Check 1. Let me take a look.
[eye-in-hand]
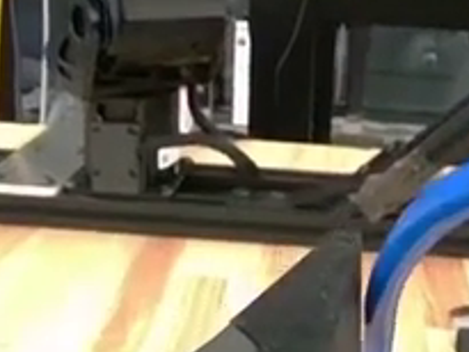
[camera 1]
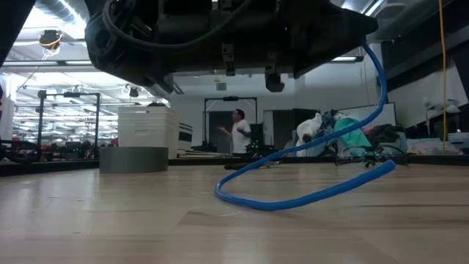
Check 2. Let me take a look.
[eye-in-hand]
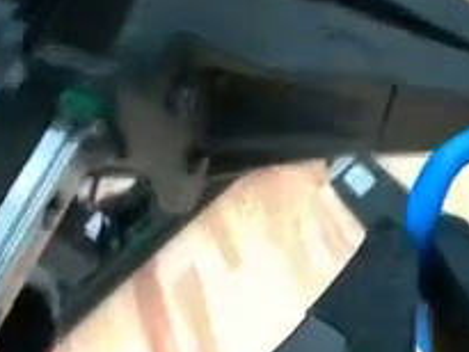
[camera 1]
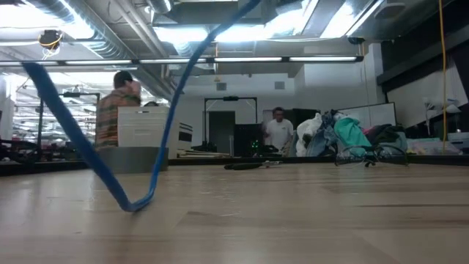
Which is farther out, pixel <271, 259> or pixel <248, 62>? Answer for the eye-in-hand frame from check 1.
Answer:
Pixel <248, 62>.
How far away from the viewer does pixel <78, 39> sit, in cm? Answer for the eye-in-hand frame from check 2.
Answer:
12.0 centimetres.
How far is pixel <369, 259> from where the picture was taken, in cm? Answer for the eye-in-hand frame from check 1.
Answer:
41.9 centimetres.
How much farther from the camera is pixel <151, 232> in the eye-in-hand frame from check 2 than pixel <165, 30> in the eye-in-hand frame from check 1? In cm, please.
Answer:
16.6 centimetres.
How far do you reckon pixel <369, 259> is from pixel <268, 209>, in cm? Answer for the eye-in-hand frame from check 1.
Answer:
6.5 centimetres.
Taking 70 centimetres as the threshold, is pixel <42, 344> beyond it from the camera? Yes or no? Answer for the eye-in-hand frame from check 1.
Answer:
No.
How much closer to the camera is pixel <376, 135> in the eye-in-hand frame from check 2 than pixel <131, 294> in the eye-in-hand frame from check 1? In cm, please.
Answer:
24.7 centimetres.
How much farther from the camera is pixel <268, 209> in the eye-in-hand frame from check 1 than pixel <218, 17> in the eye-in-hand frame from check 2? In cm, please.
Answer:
31.6 centimetres.
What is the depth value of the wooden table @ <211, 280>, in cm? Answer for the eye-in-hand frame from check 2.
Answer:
50.2 centimetres.
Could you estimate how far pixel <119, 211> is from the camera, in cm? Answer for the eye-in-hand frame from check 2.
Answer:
59.0 centimetres.
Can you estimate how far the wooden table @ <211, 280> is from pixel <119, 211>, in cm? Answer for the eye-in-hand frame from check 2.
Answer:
12.1 centimetres.
